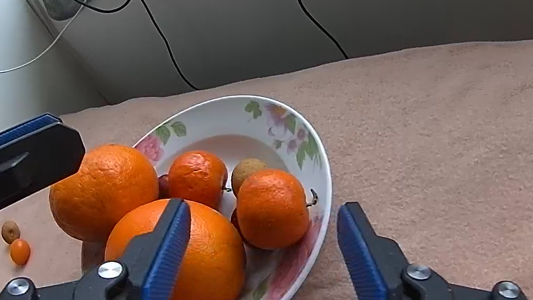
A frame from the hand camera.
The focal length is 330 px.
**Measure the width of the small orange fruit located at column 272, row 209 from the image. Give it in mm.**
about 29 millimeters

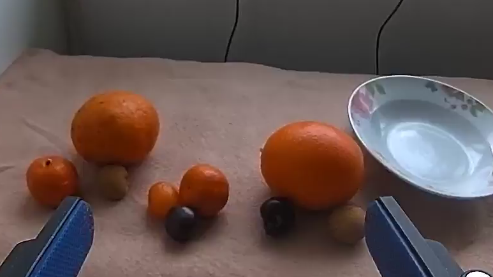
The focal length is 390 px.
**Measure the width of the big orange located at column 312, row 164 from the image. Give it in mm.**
about 74 millimeters

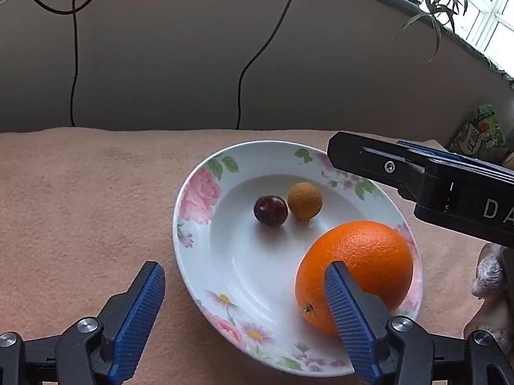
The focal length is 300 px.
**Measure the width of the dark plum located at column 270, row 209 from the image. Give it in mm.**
about 24 millimeters

